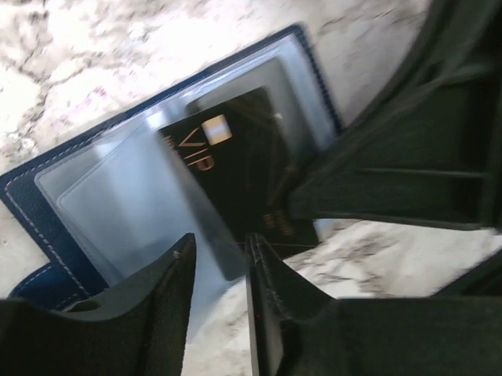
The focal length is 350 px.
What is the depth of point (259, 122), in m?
0.162
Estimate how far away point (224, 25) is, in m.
0.167
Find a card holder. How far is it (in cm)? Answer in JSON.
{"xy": [31, 188], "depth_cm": 14.5}
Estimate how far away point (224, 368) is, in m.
0.194
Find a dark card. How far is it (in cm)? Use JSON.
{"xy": [225, 141], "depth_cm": 16.2}
